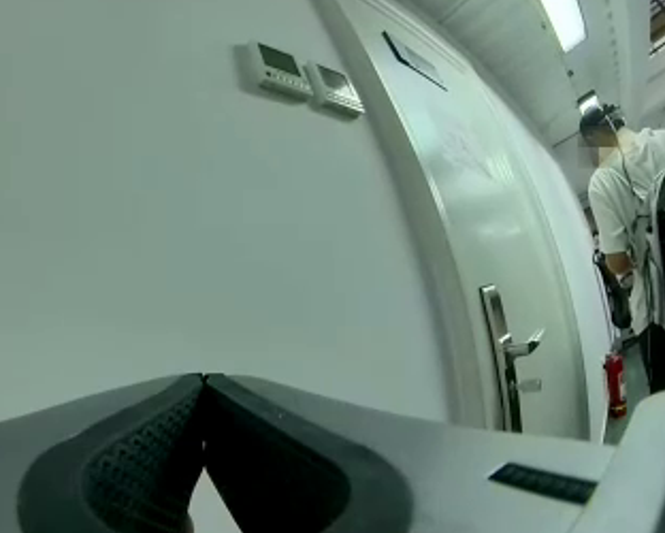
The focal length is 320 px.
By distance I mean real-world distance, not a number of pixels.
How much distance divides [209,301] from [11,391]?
0.532ft

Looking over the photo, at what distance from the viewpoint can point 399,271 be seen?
460 mm

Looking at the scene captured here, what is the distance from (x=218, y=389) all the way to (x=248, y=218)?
0.752 ft

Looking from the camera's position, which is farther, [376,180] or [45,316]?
[376,180]

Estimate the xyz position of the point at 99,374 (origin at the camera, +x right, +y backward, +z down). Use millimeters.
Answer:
(-149, -174, 80)

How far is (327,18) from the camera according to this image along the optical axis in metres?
0.60

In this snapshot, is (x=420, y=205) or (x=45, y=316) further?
(x=420, y=205)

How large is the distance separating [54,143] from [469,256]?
70.3cm

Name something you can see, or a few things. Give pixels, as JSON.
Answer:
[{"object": "person", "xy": [625, 203]}]

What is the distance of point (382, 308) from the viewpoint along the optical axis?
41.1cm

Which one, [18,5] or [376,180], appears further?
[376,180]

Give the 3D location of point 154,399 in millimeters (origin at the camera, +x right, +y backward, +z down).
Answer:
(-47, -79, 40)

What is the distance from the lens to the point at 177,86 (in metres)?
0.28

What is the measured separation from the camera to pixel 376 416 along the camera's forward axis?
86 millimetres

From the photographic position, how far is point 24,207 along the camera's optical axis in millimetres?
153

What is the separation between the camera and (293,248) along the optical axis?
33.1 cm

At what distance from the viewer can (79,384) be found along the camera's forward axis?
0.536ft

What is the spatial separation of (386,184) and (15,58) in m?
0.51
